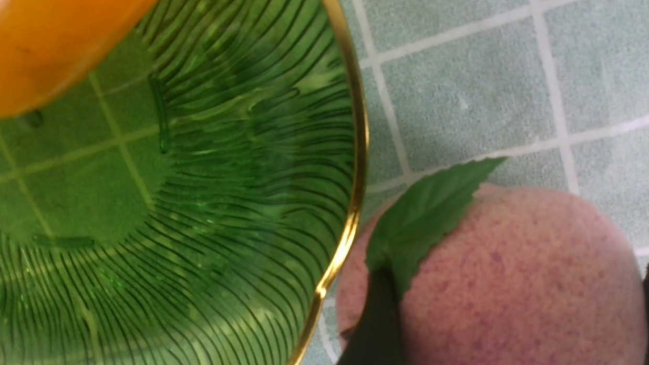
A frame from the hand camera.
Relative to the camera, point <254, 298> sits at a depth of 17.5 centimeters.
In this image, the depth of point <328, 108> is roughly 14.5 centimeters.
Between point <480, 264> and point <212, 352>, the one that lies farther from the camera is point <212, 352>.
